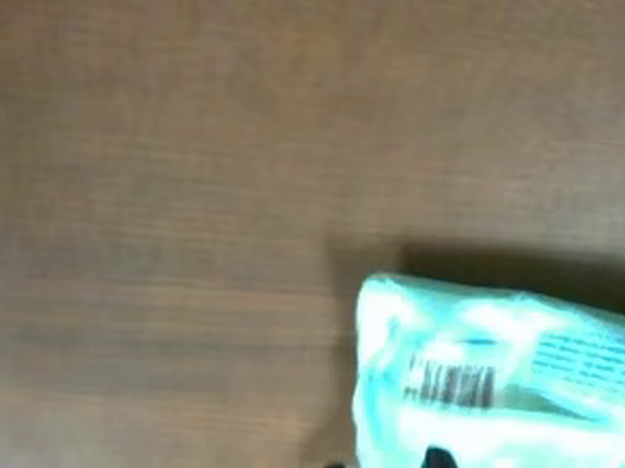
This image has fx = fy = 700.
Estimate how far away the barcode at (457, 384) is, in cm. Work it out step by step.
True span ~ 2.0 cm
Edge pixels: (411, 379), (492, 388)
Span in pixels = sqrt((492 - 411)**2 + (388 - 379)**2) = 81 px
Depth = focal length * true span / span in pixels = 700 * 2.0 / 81 = 17.3 cm
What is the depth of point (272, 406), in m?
0.198
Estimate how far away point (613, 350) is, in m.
0.172
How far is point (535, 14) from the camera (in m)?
0.159
